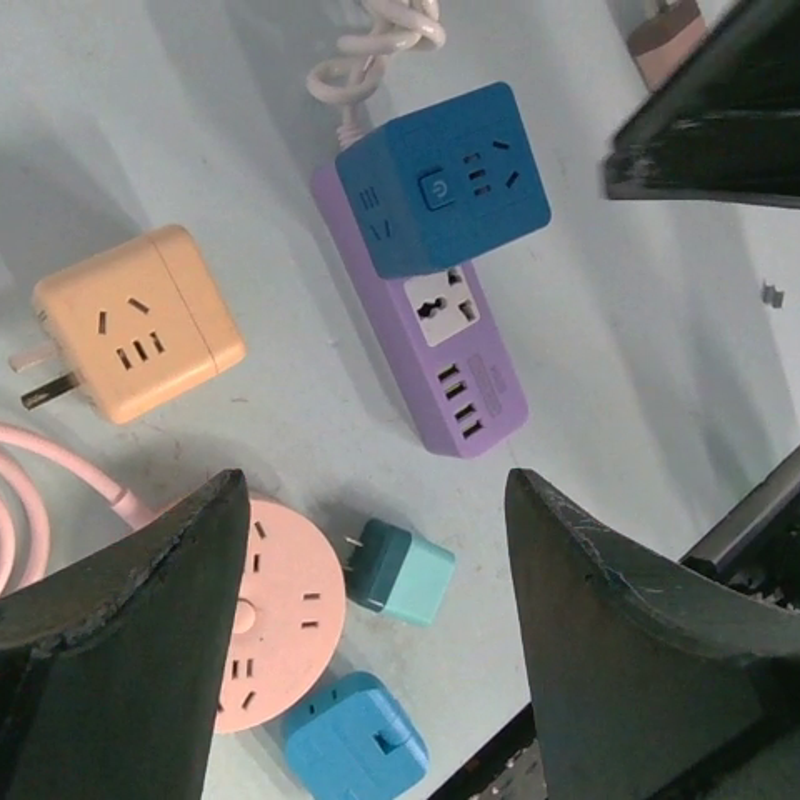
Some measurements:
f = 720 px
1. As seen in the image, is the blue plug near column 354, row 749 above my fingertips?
No.
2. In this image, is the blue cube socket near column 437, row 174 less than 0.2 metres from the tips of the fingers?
Yes.
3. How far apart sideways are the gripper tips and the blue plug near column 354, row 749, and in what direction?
0.013 metres to the left.
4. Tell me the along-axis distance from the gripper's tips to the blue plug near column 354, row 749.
0.006 metres.
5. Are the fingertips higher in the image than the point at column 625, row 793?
Yes.
